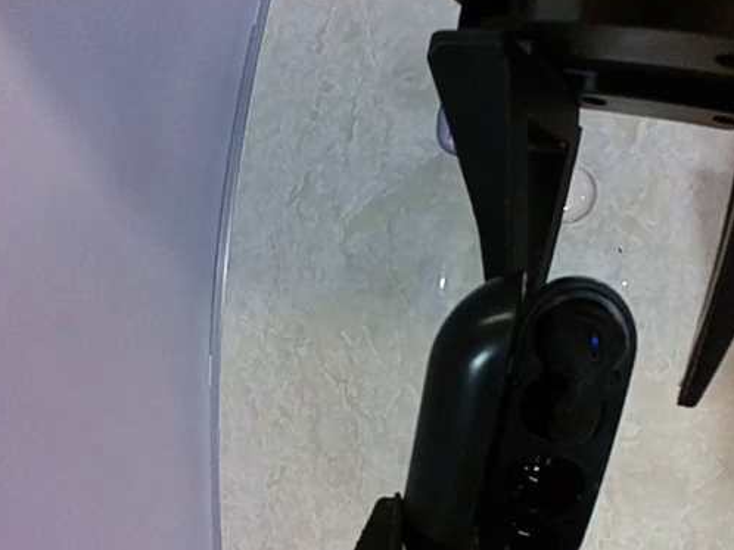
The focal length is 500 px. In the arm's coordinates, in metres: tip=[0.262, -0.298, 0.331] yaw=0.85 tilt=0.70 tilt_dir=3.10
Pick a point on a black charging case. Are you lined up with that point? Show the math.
Black charging case: at (529, 429)
Spot straight below the gripper: (431, 520)
Error right in the image ≈ 0.018 m
Error up in the image ≈ 0.020 m
Image right, in the arm's axes = (cos(yaw), sin(yaw)) = (cos(0.85), sin(0.85)) = (0.660, 0.751)
Image up, in the arm's axes = (-sin(yaw), cos(yaw)) = (-0.751, 0.660)
Move = error right * image right + error up * image up = 0.018 * (0.660, 0.751) + 0.020 * (-0.751, 0.660) = (-0.003, 0.027) m
New position = tip + move = (0.262, -0.298) + (-0.003, 0.027) = (0.259, -0.271) m
Length of the move = sqrt((-0.003)^2 + 0.027^2) = 0.027 m
Lined up (within 0.02 m)? 0.027 >= 0.02, so no
